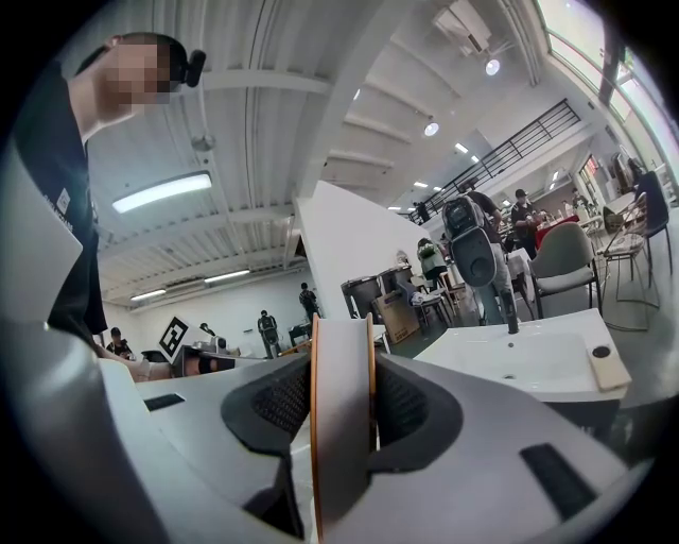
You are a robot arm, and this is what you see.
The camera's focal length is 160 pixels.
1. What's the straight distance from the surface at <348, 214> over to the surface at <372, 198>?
4.42 metres
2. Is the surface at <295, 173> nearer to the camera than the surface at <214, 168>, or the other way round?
the surface at <214, 168>
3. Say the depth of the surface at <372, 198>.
6.93 metres
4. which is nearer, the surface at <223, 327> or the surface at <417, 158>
the surface at <223, 327>
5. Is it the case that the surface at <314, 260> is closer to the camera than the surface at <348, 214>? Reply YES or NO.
YES
